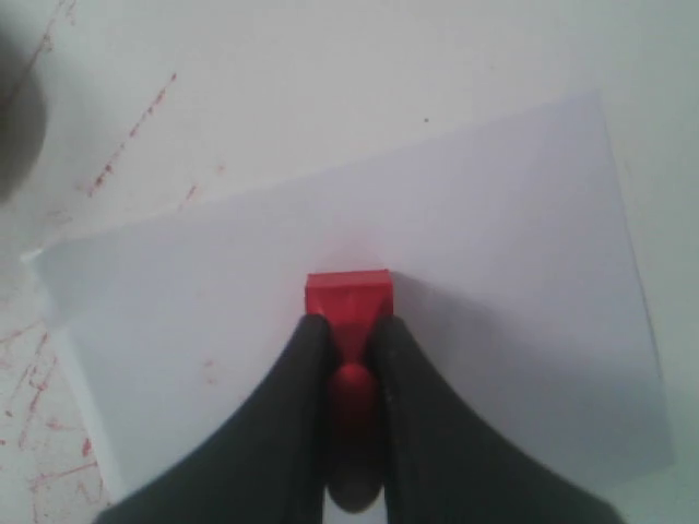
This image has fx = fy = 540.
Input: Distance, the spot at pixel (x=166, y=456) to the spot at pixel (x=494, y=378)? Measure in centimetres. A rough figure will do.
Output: 9cm.
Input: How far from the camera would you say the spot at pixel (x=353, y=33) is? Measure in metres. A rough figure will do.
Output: 0.14m.
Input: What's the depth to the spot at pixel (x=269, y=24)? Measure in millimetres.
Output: 137mm.
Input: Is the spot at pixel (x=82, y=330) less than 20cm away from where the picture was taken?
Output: Yes.
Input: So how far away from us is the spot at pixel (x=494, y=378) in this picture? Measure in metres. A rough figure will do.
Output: 0.15m.
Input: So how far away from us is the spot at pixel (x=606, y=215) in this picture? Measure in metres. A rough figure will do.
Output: 0.14m.
